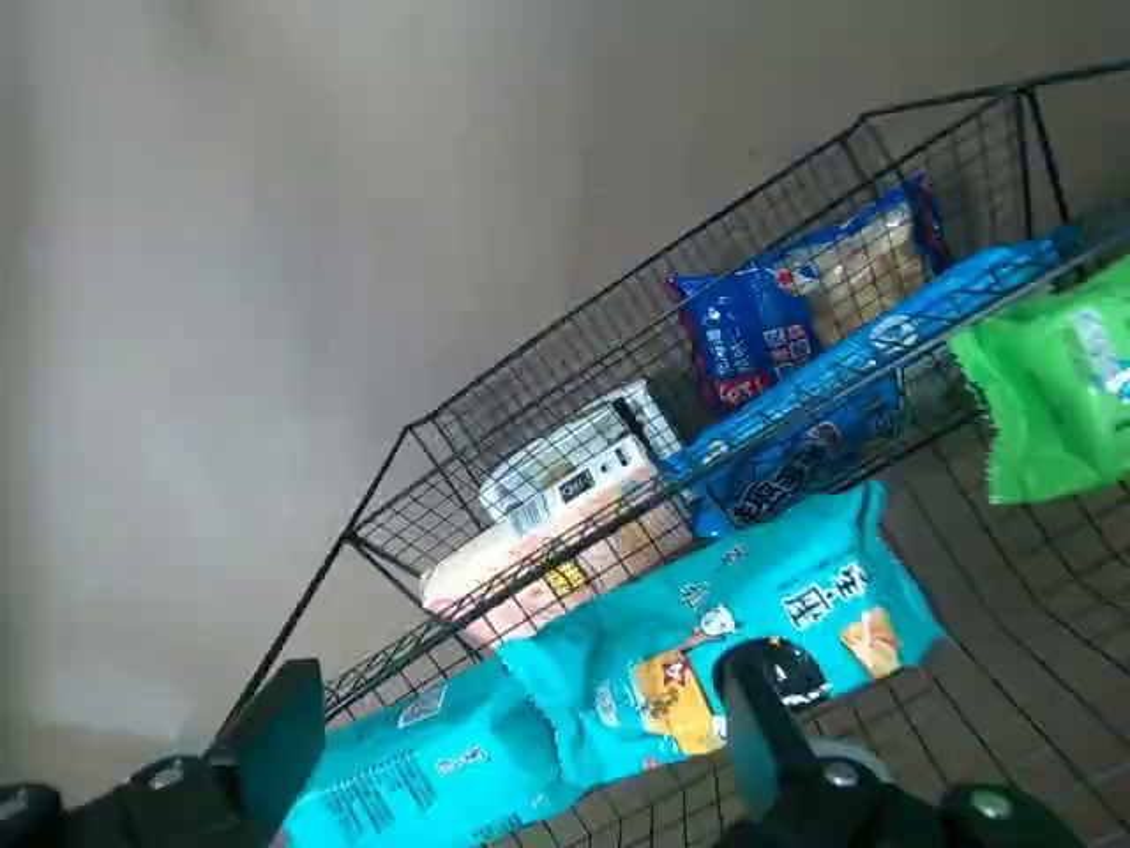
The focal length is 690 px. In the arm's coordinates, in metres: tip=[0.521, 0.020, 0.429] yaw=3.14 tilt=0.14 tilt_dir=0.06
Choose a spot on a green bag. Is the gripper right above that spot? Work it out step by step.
Green bag: pixel (1060, 380)
Spot straight below the gripper: (610, 476)
Gap right in the image ~ 0.128 m
Gap up in the image ~ 0.062 m
Image right, in the arm's axes = (cos(yaw), sin(yaw)) = (cos(3.14), sin(3.14)) = (-1.000, 0.002)
Image up, in the arm's axes = (-sin(yaw), cos(yaw)) = (-0.002, -1.000)
Move = gap right * image right + gap up * image up = 0.128 * (-1.000, 0.002) + 0.062 * (-0.002, -1.000) = (-0.128, -0.062) m
Target = tip + move = (0.521, 0.020) + (-0.128, -0.062) = (0.393, -0.042) m
Distance to move = sqrt((-0.128)**2 + (-0.062)**2) = 0.142 m
Lined up (within 0.02 m)? 0.142 >= 0.02, so no
